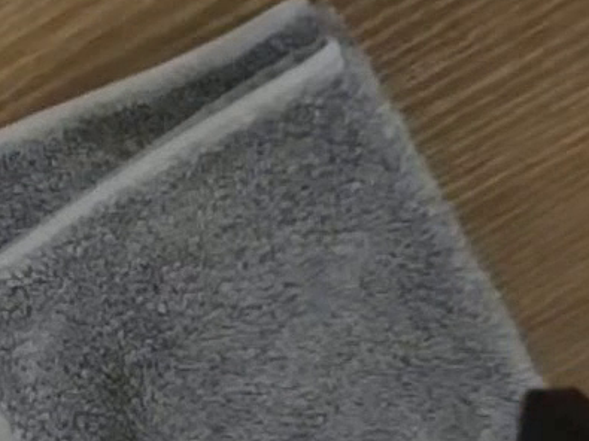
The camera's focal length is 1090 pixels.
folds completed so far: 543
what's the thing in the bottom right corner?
a small dark object, mostly out of frame

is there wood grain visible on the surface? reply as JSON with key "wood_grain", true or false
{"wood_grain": true}

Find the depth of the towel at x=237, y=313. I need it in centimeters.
29.6cm

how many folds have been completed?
543 folds

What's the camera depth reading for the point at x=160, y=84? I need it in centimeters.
29.2cm

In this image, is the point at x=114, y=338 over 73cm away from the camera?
Nope

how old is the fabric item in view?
can't tell its age from a photo

